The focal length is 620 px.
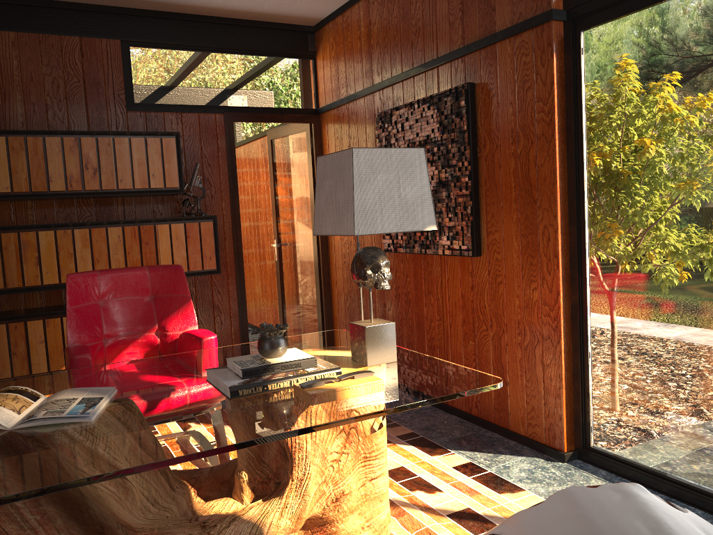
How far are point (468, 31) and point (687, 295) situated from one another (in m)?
1.66

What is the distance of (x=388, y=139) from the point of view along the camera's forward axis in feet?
12.2

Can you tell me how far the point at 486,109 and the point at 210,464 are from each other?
7.08 ft

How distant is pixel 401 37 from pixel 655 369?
232 cm

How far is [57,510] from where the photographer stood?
1728 mm

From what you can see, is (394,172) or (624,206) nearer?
(394,172)

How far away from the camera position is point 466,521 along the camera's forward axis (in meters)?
2.29

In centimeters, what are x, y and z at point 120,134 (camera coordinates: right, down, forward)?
(-145, -81, 378)

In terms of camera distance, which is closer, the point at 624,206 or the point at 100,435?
the point at 100,435

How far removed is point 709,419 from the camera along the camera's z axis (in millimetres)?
2246

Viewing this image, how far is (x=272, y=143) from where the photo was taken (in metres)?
5.21

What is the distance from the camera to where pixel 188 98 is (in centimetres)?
427

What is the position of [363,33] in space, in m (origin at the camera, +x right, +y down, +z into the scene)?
(0.04, -1.52, 4.03)

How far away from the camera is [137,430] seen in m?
1.60

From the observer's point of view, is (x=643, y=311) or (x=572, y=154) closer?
(x=643, y=311)

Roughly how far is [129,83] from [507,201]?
2.64m

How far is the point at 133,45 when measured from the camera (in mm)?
4072

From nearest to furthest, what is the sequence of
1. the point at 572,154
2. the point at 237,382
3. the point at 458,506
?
the point at 237,382 < the point at 458,506 < the point at 572,154

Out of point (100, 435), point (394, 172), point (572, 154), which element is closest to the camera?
point (100, 435)

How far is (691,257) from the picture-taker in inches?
88.6

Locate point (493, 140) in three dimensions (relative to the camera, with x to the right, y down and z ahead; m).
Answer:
(0.67, -0.62, 3.01)

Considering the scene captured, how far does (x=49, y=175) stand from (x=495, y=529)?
10.7 ft

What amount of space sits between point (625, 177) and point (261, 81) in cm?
288
